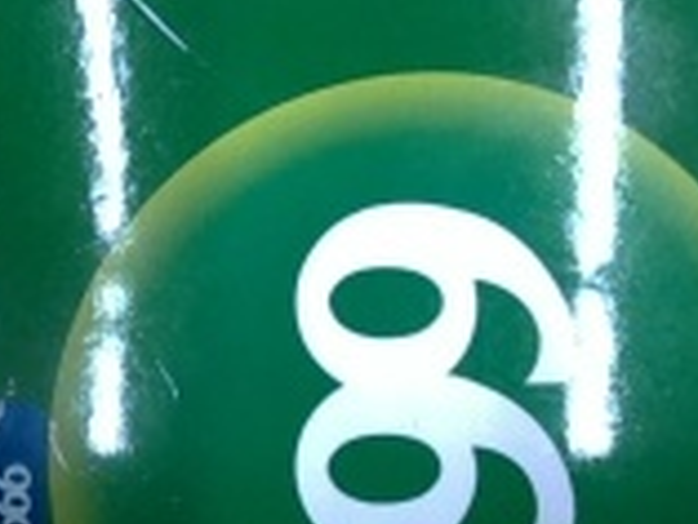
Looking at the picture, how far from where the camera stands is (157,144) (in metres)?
0.07

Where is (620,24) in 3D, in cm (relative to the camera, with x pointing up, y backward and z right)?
(1.7, -7.2, 2.0)

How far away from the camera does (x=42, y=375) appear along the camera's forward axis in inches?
2.78

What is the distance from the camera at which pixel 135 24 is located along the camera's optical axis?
0.227ft

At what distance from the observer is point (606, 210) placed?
7.2cm

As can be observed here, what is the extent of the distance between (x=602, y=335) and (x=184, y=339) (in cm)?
3.1

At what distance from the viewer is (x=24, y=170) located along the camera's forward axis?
7.0cm

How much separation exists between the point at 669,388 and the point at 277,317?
3.0 cm

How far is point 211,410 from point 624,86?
0.126ft

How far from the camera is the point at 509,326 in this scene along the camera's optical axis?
0.07 meters

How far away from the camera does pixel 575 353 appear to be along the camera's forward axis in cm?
7.3

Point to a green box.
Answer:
[411,353]

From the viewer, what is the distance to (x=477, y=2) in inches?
2.78

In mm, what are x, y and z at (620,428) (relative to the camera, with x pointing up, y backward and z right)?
(-13, -73, 20)

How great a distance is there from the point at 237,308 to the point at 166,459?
1.3 cm
